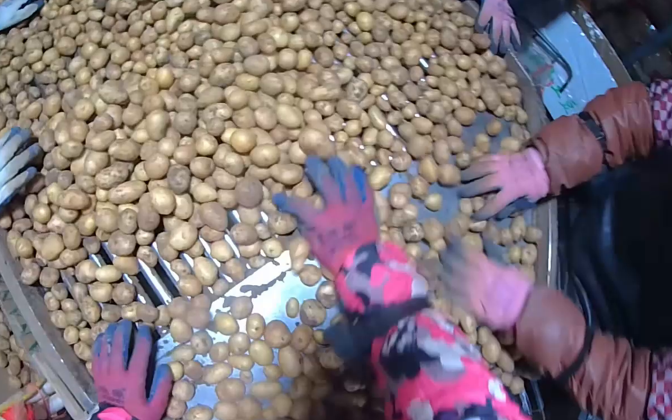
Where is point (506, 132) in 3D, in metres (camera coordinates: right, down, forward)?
(0.331, -0.154, 0.595)

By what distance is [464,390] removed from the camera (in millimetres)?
249

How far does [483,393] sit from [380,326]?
0.447 feet

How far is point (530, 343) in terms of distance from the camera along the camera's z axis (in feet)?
1.307

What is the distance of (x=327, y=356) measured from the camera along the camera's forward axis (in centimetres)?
42.3

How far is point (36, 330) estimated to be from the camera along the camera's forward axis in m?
0.326

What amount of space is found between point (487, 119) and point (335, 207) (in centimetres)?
37.0

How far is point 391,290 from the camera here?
0.354 metres

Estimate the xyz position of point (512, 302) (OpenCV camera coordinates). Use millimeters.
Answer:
(265, 120, 447)

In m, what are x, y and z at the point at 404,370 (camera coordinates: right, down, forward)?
(0.071, 0.146, 0.296)

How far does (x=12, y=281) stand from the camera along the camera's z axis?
1.059 ft

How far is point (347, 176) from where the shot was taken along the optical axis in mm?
448

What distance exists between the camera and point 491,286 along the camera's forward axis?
45.6 centimetres

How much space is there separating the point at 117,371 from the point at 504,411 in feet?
1.424

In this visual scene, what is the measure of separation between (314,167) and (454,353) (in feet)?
0.897

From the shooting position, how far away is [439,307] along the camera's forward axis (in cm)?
45.5

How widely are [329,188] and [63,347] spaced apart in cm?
43.9

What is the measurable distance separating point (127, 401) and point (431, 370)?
35.3 cm
